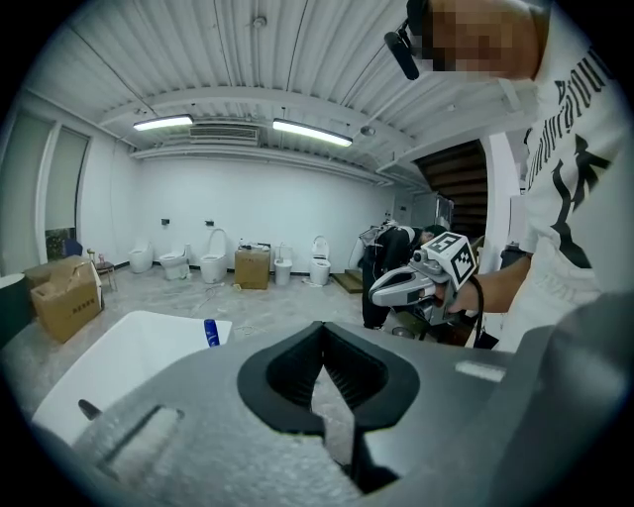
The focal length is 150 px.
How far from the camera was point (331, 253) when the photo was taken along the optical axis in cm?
364.7

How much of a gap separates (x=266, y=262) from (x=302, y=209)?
58.62 inches

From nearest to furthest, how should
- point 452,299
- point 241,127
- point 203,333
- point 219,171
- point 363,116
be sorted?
point 452,299 → point 203,333 → point 363,116 → point 241,127 → point 219,171

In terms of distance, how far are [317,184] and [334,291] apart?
2.39 m

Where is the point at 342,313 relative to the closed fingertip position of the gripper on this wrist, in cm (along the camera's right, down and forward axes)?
(34.1, 89.1, 203.1)

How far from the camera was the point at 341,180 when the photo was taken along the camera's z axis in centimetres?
341.0

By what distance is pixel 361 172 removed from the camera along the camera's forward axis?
302.3 cm

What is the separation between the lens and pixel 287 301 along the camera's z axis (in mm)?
2268

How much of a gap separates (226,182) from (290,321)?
9.829 feet

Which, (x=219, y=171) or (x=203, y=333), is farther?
(x=219, y=171)

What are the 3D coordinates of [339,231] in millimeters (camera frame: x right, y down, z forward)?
(493, -485, 3608)

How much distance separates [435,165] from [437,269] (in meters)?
3.21

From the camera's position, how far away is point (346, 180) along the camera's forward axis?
3.44 m

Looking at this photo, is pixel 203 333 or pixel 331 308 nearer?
pixel 203 333

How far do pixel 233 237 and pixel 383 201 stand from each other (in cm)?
388.5

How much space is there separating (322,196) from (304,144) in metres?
1.22

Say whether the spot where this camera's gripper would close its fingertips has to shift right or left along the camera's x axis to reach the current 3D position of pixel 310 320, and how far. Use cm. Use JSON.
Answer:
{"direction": "left", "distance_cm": 12.2}

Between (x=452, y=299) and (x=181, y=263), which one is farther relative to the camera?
(x=181, y=263)

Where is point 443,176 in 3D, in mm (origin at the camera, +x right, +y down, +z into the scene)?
(2351, -1410, 2172)

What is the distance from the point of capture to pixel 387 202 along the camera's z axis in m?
3.87

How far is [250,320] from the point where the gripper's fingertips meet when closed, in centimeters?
193.0

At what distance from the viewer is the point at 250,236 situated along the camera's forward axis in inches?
119.88

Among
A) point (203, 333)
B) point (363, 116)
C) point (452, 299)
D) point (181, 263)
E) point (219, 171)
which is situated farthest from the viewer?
point (219, 171)

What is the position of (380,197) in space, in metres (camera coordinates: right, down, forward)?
(1.686, -1.464, 3.785)

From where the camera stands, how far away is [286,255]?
308.1cm

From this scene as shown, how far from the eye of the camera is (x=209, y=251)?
2634 mm

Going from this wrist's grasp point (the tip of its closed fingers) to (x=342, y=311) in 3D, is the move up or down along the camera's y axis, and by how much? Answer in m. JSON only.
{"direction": "down", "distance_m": 0.879}
